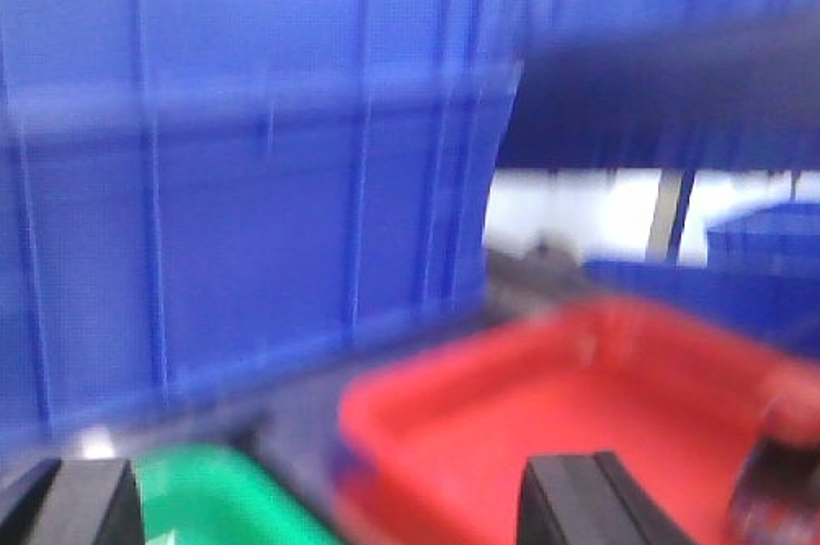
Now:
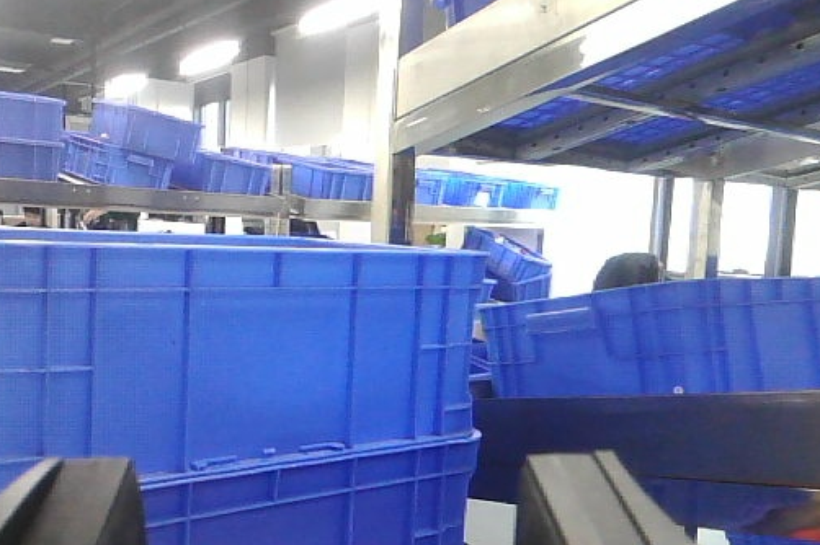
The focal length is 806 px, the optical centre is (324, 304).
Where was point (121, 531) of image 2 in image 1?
on the gripper
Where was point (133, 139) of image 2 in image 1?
out of view
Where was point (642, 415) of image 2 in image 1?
[724, 44]
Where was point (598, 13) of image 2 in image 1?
out of view
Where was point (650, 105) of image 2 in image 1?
out of view
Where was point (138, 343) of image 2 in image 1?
out of view
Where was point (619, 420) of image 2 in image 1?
[690, 55]
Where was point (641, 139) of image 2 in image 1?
out of view
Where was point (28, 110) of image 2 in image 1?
out of view
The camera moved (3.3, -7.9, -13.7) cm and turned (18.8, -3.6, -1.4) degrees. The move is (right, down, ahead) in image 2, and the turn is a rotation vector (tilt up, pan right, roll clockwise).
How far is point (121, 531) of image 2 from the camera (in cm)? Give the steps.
Same point in image 1: it moves with the camera, so can't triangulate
Depth by eye ≈ 10.1 cm
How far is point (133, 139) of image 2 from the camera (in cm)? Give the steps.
Same point in image 1: out of view, so can't triangulate
Depth by eye ≈ 193.9 cm
